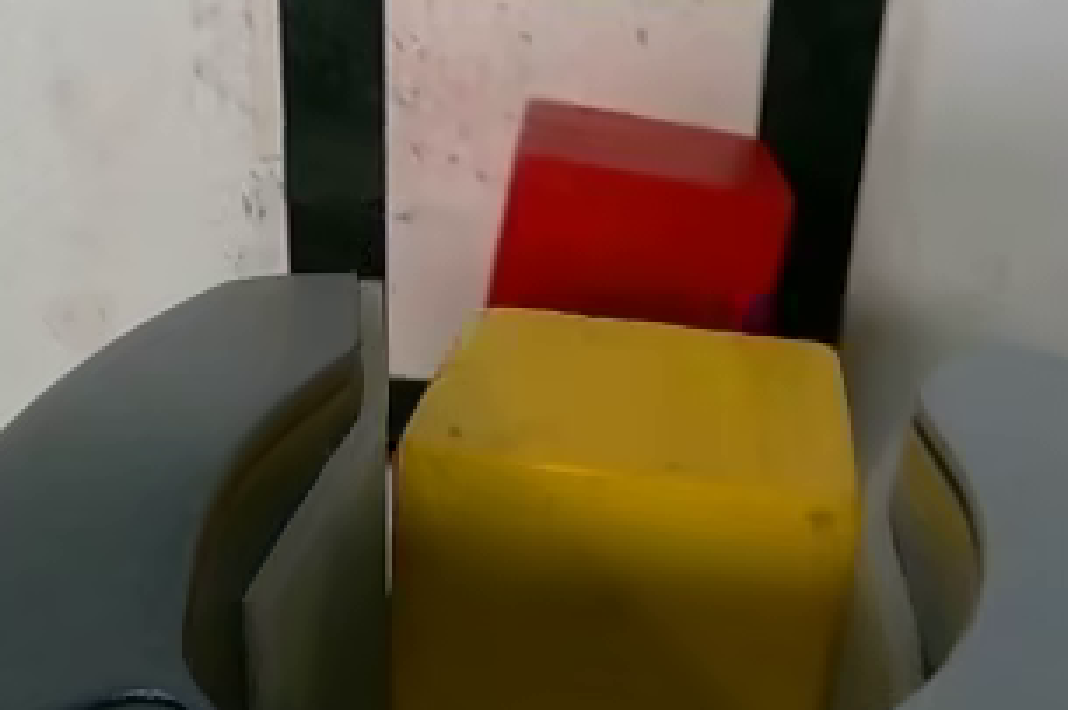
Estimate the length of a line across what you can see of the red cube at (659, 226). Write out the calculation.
Physical span ≈ 3.9 cm
Edges: (511, 202), (787, 248)
Apparent span = √((787 - 511)² + (248 - 202)²) = 280 px
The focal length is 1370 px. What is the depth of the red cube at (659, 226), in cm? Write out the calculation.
Depth = focal length × physical span / apparent span = 1370 × 3.9 / 280 = 19.1 cm
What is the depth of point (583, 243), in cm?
19.4
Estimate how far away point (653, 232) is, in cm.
19.2
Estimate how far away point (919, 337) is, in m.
0.23
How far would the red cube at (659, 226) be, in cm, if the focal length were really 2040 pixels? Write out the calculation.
Depth = focal length × physical span / apparent span = 2040 × 3.9 / 280 = 28.4 cm
